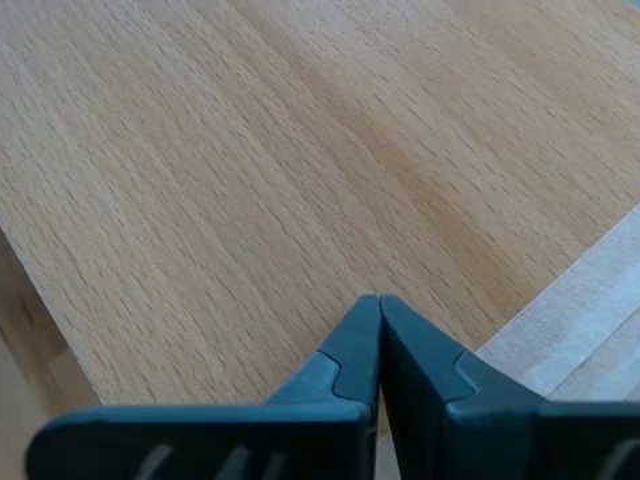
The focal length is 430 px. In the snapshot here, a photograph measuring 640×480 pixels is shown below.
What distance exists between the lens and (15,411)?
0.244 meters

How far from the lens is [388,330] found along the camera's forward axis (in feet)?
0.285

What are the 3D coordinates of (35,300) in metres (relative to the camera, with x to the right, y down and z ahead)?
(-0.166, 0.035, 0.260)

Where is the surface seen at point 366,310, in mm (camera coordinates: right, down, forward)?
(10, 15, 95)

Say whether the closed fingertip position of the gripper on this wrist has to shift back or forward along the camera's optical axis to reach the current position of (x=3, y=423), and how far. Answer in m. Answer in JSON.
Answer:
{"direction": "forward", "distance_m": 0.134}

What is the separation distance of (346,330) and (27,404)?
0.793 feet

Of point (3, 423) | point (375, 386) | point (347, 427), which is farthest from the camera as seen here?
point (3, 423)

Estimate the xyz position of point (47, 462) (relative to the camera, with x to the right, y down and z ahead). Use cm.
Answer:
(-2.3, 1.9, 3.8)

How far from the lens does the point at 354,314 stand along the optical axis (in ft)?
0.310

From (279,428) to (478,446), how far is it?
0.085 feet

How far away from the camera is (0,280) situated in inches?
10.37

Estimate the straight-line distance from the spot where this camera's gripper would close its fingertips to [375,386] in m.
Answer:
0.044

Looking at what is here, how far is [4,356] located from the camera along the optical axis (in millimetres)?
252

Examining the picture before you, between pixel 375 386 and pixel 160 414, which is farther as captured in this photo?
pixel 375 386

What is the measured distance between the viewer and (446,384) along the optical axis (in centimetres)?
6.3

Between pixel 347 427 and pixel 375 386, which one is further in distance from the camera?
pixel 375 386

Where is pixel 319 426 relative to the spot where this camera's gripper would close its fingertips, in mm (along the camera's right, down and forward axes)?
(-16, -4, -73)

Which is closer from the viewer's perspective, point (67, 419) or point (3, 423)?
point (67, 419)

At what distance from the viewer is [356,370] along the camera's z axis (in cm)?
6.8

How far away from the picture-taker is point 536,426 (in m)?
0.036

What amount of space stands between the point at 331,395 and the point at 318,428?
26 millimetres

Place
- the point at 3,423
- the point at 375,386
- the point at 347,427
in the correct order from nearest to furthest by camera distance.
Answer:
the point at 347,427 → the point at 375,386 → the point at 3,423

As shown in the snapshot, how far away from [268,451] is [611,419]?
0.028 m

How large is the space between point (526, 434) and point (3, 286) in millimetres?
304

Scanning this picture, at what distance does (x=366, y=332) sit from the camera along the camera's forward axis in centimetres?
8.3
